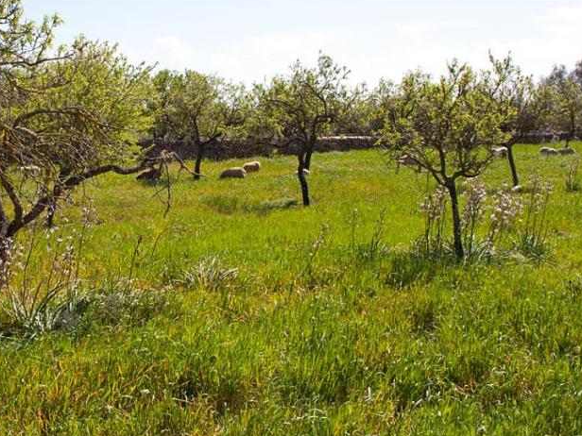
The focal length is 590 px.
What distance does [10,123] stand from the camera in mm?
6959

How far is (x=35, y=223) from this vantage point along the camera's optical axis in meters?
7.43

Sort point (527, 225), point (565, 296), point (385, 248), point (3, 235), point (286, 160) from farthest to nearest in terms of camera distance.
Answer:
point (286, 160) > point (527, 225) > point (385, 248) > point (565, 296) > point (3, 235)

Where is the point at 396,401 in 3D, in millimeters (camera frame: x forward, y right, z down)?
(5574, 969, 1691)

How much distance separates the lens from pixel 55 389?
5.26m

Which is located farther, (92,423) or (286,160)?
(286,160)

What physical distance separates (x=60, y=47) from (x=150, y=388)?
23.0 ft

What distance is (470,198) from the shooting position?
11507 mm

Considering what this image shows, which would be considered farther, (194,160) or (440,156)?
(194,160)

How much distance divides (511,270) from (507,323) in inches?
116

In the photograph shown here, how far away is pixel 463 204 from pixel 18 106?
1253 centimetres

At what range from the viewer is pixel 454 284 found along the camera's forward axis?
9224 mm

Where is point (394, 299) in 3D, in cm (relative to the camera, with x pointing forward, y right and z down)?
(842, 145, 114)

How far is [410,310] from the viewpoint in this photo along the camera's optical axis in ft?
26.1

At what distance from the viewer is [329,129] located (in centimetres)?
2349

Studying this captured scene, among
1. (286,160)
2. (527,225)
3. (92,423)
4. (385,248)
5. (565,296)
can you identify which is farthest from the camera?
(286,160)

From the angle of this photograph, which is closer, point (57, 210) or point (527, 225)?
point (57, 210)

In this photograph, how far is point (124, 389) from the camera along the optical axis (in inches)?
216

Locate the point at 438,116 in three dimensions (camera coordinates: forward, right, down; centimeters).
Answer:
(1180, 294, -203)

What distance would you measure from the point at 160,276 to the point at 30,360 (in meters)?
3.92

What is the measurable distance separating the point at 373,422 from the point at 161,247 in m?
7.57

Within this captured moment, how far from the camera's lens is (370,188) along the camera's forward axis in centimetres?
2417

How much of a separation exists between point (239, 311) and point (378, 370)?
2.46 m
